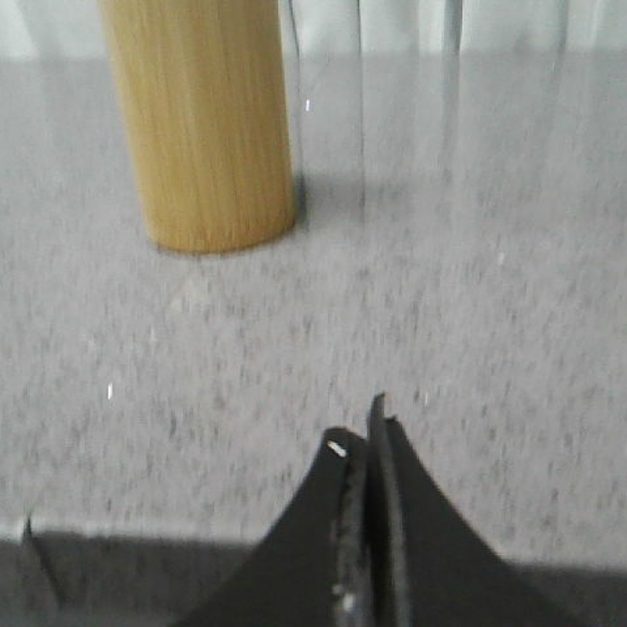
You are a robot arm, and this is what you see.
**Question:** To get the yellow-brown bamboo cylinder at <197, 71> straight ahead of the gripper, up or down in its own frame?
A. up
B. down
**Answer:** A

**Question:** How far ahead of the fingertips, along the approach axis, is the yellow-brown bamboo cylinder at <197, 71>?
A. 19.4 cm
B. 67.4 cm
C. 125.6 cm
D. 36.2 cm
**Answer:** A

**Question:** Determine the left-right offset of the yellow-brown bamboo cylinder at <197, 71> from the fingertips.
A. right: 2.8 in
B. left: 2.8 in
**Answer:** B

